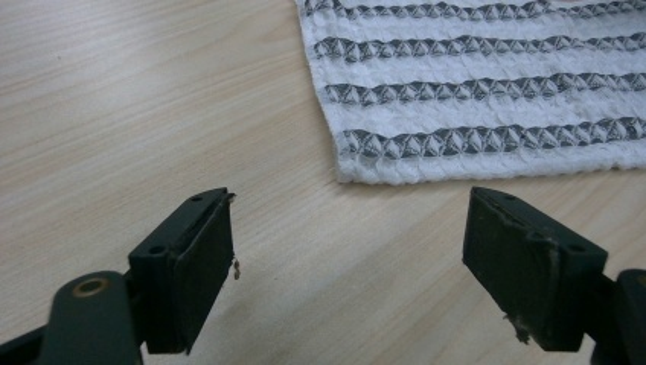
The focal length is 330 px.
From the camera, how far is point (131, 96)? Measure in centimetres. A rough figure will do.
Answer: 15
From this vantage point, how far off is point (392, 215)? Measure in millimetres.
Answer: 134
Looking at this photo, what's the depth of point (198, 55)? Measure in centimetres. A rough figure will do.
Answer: 17
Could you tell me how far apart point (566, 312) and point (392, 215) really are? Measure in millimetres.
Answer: 74
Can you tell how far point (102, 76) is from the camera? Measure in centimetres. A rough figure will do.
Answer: 16
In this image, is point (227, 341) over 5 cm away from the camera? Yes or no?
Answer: yes
